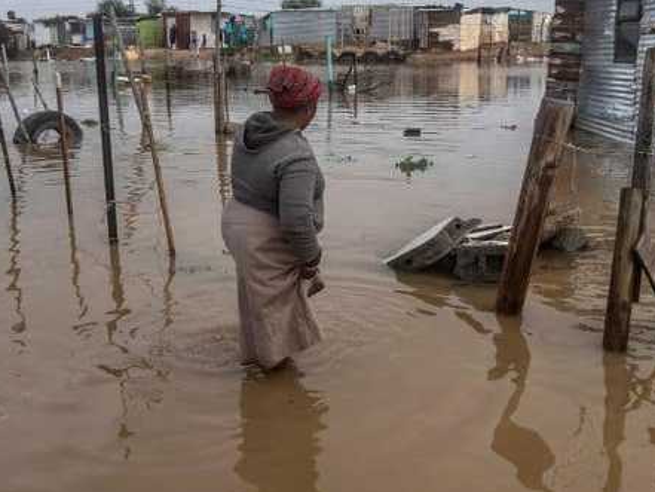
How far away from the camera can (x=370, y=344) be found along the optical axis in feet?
18.1

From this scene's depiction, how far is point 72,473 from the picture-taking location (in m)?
3.91

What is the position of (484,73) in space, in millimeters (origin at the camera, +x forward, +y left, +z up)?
(41005, -7998, 8720)

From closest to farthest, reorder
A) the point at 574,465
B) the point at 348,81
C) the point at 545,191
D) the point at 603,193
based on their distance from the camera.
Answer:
1. the point at 574,465
2. the point at 545,191
3. the point at 603,193
4. the point at 348,81

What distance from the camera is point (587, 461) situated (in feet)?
12.9

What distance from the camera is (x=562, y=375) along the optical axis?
193 inches

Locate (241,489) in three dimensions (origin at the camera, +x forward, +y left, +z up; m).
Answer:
(3.75, 0.40, -1.13)

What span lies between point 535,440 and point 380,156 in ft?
36.4

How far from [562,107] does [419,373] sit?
1938 millimetres

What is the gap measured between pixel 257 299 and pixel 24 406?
1.49 metres

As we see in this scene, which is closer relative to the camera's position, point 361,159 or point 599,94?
point 361,159

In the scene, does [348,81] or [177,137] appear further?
[348,81]

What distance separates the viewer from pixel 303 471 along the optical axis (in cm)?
389

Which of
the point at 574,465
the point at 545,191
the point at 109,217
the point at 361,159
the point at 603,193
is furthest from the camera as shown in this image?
the point at 361,159

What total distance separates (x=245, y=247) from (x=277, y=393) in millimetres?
936

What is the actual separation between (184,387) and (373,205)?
5.94 m

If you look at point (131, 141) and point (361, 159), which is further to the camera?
point (131, 141)

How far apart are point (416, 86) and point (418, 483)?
30109mm

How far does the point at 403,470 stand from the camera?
388cm

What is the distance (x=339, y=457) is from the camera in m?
4.02

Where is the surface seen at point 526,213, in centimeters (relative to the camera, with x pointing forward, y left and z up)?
(560, -139, 23)

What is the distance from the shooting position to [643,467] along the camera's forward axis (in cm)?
384

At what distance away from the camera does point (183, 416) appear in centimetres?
448
